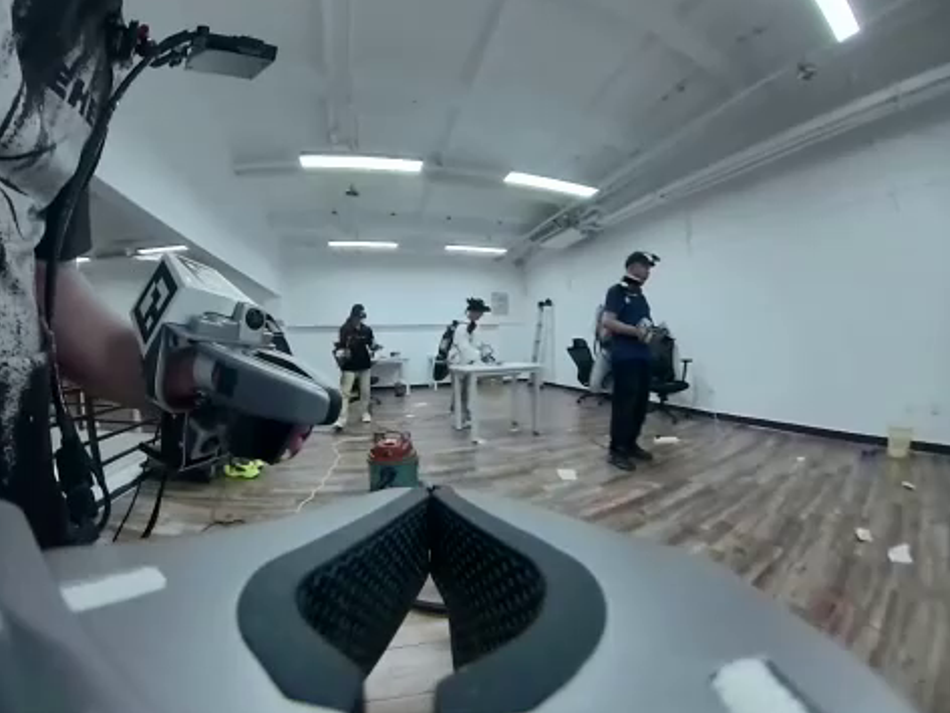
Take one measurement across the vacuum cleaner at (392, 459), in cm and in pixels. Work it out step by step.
Real span ≈ 30.1 cm
Edge pixels: (367, 462), (417, 458)
Span in the image = √((417 − 367)² + (462 − 458)²) = 50 px
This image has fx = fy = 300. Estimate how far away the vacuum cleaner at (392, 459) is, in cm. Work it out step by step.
Distance from the camera = focal length × real span / span in the image = 300 × 30.1 / 50 = 180.6 cm
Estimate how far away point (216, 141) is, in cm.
262.8
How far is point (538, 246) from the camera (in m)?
5.521
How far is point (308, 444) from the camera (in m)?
2.761
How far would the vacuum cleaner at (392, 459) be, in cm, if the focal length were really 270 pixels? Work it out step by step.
Distance from the camera = focal length × real span / span in the image = 270 × 30.1 / 50 = 162.5 cm
